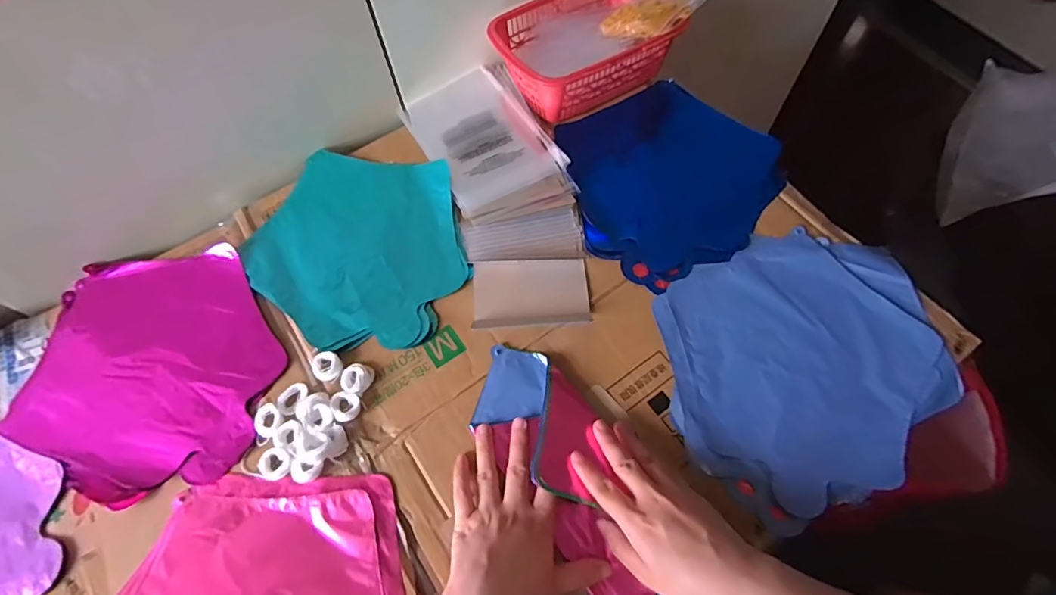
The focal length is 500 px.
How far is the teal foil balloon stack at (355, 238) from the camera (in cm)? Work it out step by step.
Edges: (240, 252), (465, 254)
Real size ≈ 23.7 cm
Apparent size = √((465 − 240)² + (254 − 252)²) = 225 px
Distance from the camera = focal length × real size / apparent size = 500 × 23.7 / 225 = 52.7 cm
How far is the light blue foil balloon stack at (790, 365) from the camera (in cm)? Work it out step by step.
Edges: (753, 236), (882, 491)
Real size ≈ 26.3 cm
Apparent size = √((882 − 753)² + (491 − 236)²) = 286 px
Distance from the camera = focal length × real size / apparent size = 500 × 26.3 / 286 = 46.0 cm
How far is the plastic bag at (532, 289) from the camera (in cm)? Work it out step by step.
Edges: (473, 295), (588, 290)
Real size ≈ 11.3 cm
Apparent size = √((588 − 473)² + (295 − 290)²) = 115 px
Distance from the camera = focal length × real size / apparent size = 500 × 11.3 / 115 = 49.1 cm
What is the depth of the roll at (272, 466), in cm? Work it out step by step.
Edges: (257, 464), (290, 464)
Real size ≈ 2.8 cm
Apparent size = 290 − 257 = 33 px
Distance from the camera = focal length × real size / apparent size = 500 × 2.8 / 33 = 42.4 cm
